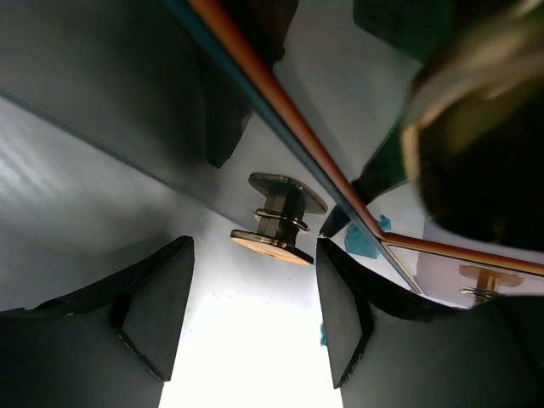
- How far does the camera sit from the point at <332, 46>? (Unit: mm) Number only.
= 62
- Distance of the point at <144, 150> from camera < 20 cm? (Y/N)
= Y
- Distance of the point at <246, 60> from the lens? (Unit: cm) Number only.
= 6.9
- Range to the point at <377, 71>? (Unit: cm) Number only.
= 6.6
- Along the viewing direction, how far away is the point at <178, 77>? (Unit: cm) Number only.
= 8.0
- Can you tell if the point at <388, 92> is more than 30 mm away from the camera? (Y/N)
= Y
